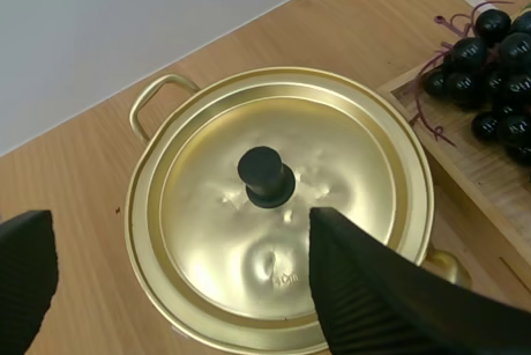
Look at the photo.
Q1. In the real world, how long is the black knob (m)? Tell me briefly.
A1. The actual length of the black knob is close to 0.034 metres.

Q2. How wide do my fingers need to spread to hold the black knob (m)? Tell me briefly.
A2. The real-world width of the black knob is close to 0.023 metres.

